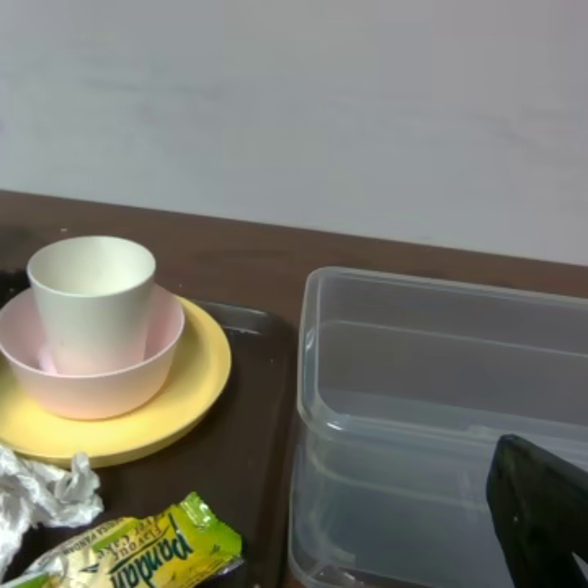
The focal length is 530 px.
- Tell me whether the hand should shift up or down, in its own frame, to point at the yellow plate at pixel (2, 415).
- In gripper coordinates, pointing straight at the yellow plate at pixel (2, 415) requires the gripper to move down.
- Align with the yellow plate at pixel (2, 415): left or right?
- Confirmed: left.
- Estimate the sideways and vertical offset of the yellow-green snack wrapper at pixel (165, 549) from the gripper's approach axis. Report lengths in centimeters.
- Move the gripper 2.3 centimeters to the left and 13.1 centimeters down.
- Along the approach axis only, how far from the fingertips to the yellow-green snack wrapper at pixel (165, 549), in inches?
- Something like 3.7 inches.
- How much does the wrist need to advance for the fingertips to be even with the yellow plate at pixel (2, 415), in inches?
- 7.5 inches in the pointing direction.
